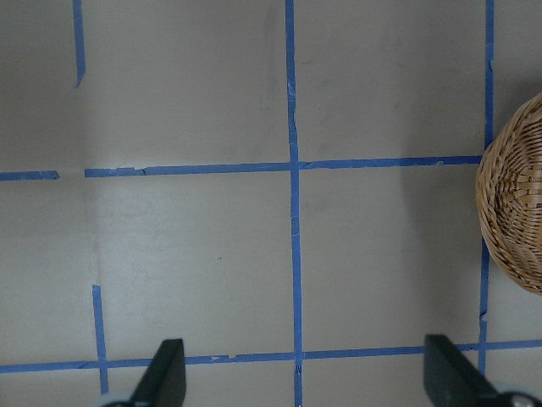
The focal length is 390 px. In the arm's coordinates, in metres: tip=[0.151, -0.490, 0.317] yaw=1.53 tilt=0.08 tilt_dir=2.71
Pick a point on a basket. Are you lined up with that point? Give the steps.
Basket: at (509, 177)
Spot straight below the gripper: (275, 240)
Offset right in the picture ≈ 0.275 m
Offset up in the picture ≈ 0.071 m
Picture right, in the arm's axes = (cos(yaw), sin(yaw)) = (cos(1.53), sin(1.53)) = (0.041, 0.999)
Picture up, in the arm's axes = (-sin(yaw), cos(yaw)) = (-0.999, 0.041)
Move = offset right × picture right + offset up × picture up = 0.275 × (0.041, 0.999) + 0.071 × (-0.999, 0.041) = (-0.060, 0.278) m
Goal = tip + move = (0.151, -0.490) + (-0.060, 0.278) = (0.091, -0.212) m
Length of the move = √((-0.060)² + 0.278²) = 0.284 m
Lined up (within 0.02 m)? 0.284 ≥ 0.02, so no
